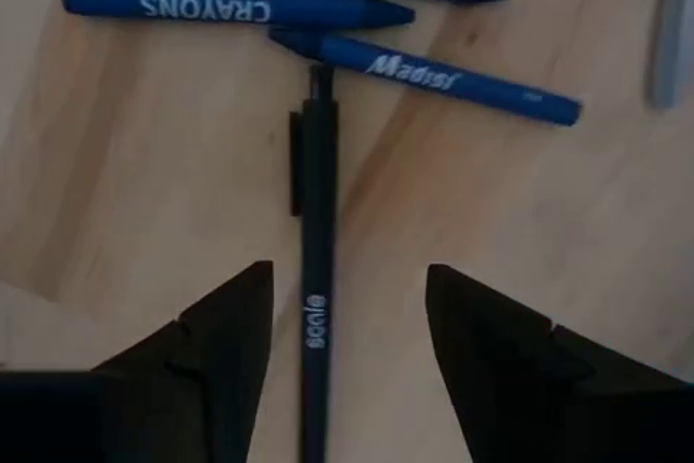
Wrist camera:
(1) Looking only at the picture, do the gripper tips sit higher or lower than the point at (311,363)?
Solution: higher
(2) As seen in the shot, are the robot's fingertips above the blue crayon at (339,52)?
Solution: no
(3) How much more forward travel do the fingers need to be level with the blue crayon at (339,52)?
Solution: about 3.5 centimeters
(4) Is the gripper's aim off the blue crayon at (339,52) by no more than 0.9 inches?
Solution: no
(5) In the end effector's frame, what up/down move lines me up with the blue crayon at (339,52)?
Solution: 5.2 centimeters up
